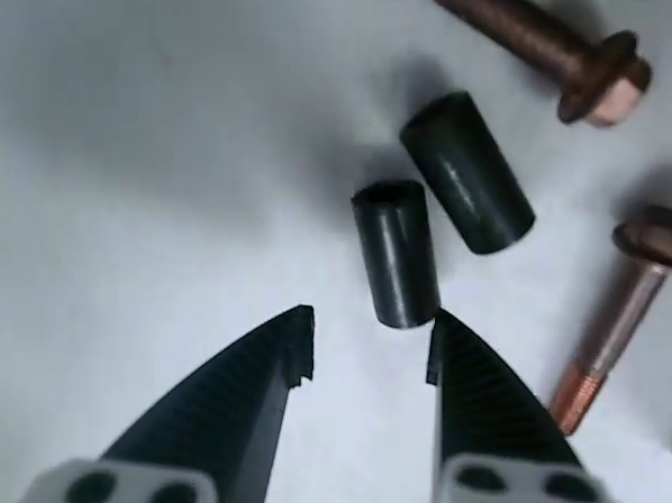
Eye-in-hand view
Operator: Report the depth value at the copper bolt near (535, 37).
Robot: It's 10.3 cm away.
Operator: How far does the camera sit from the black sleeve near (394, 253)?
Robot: Its depth is about 12.1 cm.
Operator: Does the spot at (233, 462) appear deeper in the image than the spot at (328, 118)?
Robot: No
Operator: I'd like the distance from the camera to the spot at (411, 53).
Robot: The spot at (411, 53) sits about 11.6 cm away.
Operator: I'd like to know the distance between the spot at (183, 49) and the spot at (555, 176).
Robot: Approximately 9.5 cm.
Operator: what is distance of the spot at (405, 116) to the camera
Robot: I'd say 12.2 cm.
